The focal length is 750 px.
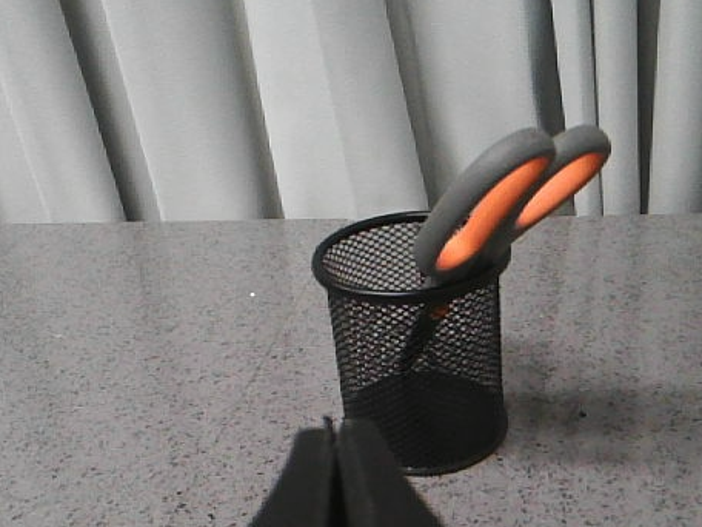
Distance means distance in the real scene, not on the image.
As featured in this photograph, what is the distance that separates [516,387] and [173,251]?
323 millimetres

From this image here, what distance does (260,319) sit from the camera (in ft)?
1.610

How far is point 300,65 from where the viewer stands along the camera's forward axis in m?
0.598

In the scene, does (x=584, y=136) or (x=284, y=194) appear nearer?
(x=584, y=136)

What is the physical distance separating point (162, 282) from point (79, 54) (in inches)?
9.52

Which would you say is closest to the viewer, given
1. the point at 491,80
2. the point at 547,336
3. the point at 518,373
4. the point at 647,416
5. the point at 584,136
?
the point at 584,136

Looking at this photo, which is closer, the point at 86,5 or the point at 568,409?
the point at 568,409

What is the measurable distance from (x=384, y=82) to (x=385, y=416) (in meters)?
0.334

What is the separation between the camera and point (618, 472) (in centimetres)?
33.1

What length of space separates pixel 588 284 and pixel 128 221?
444 millimetres

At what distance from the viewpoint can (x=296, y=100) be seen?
2.013ft

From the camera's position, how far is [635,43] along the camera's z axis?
0.545m

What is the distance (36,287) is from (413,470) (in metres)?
0.365

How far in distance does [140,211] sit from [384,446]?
651mm

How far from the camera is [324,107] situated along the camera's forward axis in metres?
0.607

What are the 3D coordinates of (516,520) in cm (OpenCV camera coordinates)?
(6.8, 10.6, 31.2)

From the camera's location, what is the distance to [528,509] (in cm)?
31.6

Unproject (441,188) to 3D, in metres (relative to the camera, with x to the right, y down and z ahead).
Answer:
(0.078, -0.064, 0.653)

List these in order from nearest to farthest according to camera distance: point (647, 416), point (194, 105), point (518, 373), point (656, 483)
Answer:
point (656, 483)
point (647, 416)
point (518, 373)
point (194, 105)

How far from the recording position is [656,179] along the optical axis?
0.586m

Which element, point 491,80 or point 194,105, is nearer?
point 491,80

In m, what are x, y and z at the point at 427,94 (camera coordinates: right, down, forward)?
(0.062, -0.138, 0.620)

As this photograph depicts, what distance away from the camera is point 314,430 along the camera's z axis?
0.109 meters
